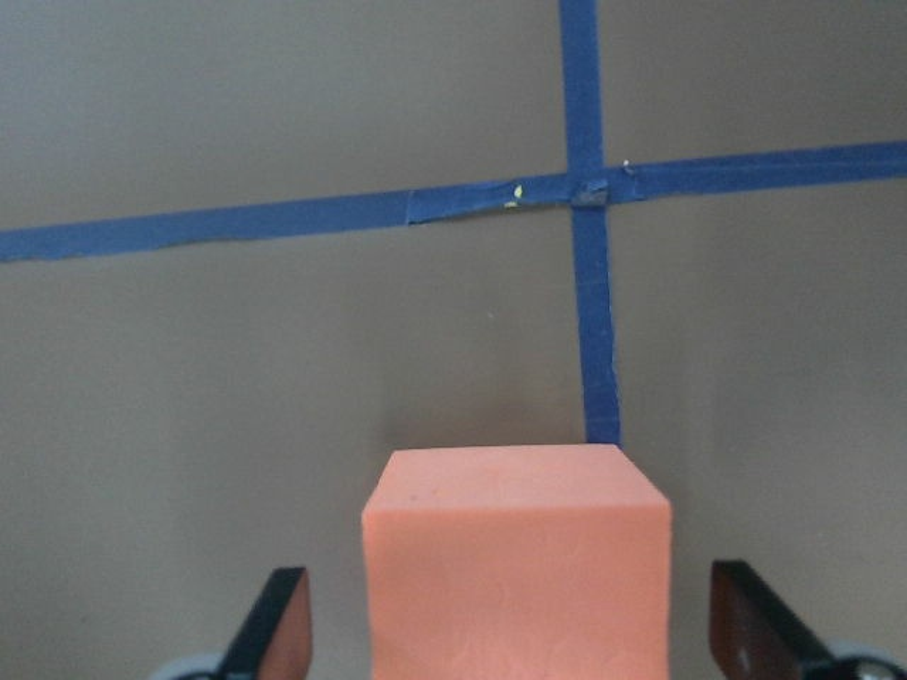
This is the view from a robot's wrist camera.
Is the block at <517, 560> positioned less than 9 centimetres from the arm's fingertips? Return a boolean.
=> True
